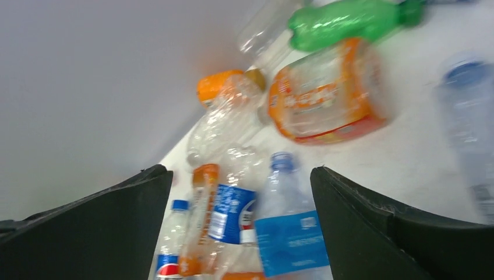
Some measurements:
Prompt: If the picture were mirrored vertically, on which side of the cap seen at (410, 20) would the bottle seen at (170, 241) show up, right or left?
Response: left

Prompt: Would nudging the bottle seen at (170, 241) leftward in the camera's view give it more room from the cap seen at (410, 20)?
Response: yes

